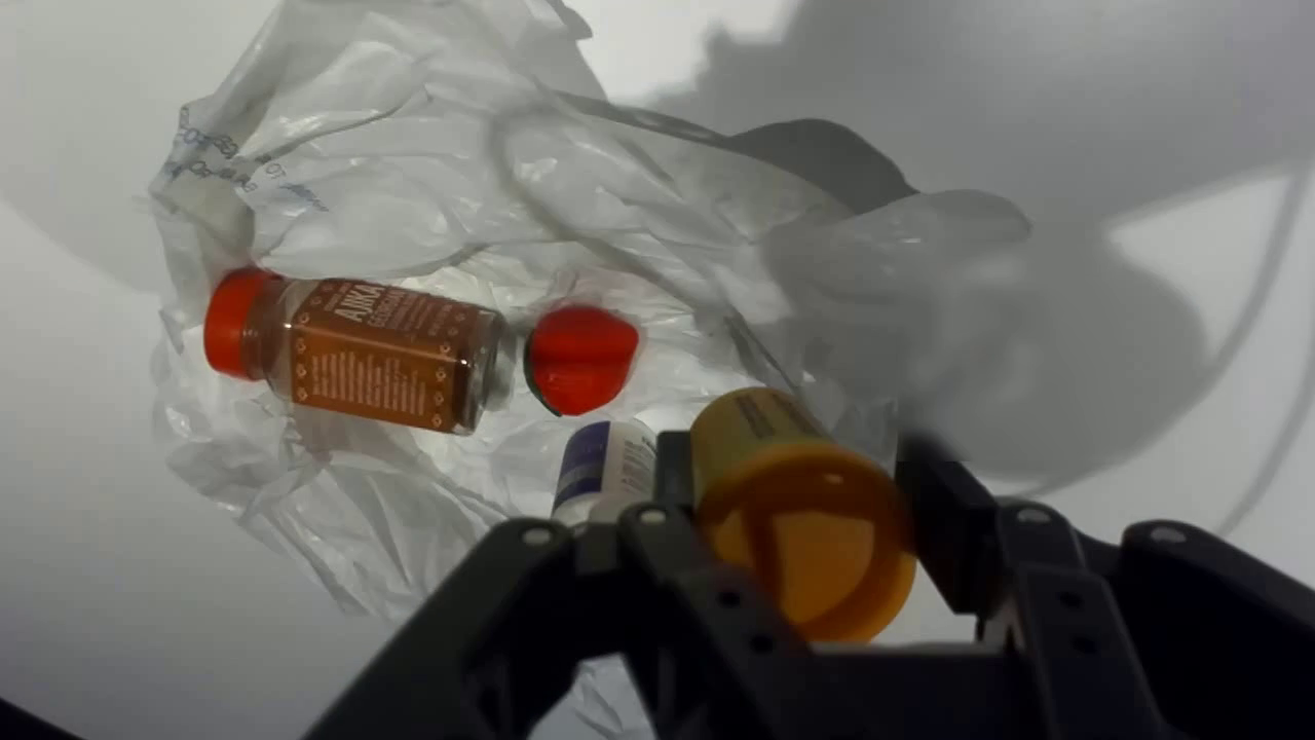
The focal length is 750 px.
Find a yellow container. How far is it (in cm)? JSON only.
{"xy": [806, 525], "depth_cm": 15.3}
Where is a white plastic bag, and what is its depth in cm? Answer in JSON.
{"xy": [370, 217], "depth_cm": 28.5}
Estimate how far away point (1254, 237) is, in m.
0.30
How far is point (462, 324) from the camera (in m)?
0.31
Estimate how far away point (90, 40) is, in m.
0.28
